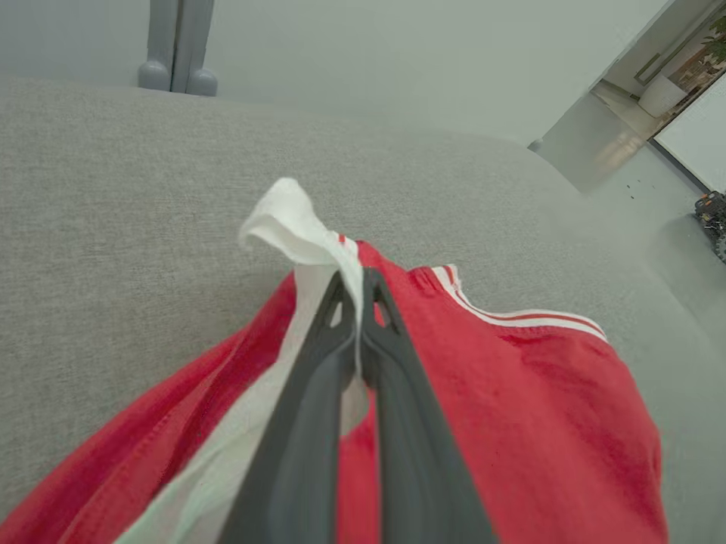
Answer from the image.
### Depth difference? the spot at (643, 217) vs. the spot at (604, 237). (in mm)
1656 mm.

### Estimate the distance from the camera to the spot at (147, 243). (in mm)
180 mm.

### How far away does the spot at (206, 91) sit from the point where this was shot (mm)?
547 mm.

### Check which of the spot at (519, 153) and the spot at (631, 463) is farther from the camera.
The spot at (519, 153).

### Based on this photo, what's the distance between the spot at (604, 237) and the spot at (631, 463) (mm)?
391 mm.

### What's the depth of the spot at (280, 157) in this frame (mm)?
272 mm.

